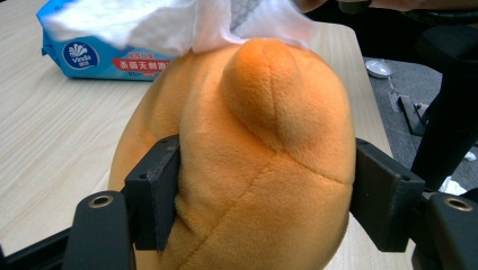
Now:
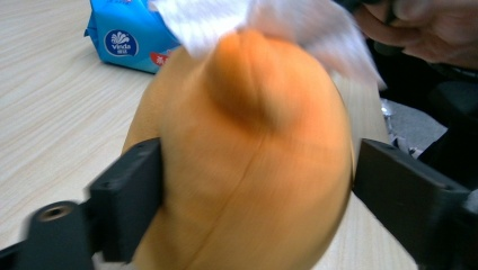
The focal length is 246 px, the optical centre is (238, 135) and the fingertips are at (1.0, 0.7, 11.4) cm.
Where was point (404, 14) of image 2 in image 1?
out of view
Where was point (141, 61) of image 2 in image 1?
[105, 69]
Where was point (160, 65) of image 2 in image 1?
[126, 70]
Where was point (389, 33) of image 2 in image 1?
out of view
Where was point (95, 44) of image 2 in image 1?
[56, 61]
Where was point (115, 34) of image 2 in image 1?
[72, 47]
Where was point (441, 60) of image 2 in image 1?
[413, 6]
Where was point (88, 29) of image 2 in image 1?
[44, 47]
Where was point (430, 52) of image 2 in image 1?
[398, 1]
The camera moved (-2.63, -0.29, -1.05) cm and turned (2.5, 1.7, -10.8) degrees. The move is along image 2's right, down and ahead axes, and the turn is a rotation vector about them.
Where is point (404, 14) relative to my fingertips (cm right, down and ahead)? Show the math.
Match in image 1: out of view, so can't triangulate
Depth by eye: about 15.5 cm
Right of the camera: about 10.5 cm
Down from the camera: about -7.8 cm
From the fingertips = (right, down, depth) - fingertips = (10.5, -7.8, 15.5) - (1.0, 0.7, 11.4) = (9.5, -8.5, 4.1) cm
If I closed now, would that point be between the fingertips? no
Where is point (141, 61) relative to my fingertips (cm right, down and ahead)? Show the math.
Match in image 1: (105, 69)
Lens distortion: small
Without the rotation = (105, 69) rotated by (-2.5, -1.7, 10.8) degrees = (111, 55)
Parallax in x = 111 - 141 = -30 px
Pixels from centre = 111 - 238 = -127 px
Depth = (focal length * move right - pixels from centre * move ahead) / parallax = (246 * (-2.63) - (-127) * (-1.05)) / (-30) = (-646.98 - 133.35) / (-30) = -780.33 / (-30) = 26.0 cm
Right of the camera: about -10.4 cm
Down from the camera: about -7.9 cm
From the fingertips = (right, down, depth) - fingertips = (-10.4, -7.9, 26.0) - (1.0, 0.7, 11.4) = (-11.4, -8.6, 14.6) cm
If I closed now, would that point be between the fingertips? no
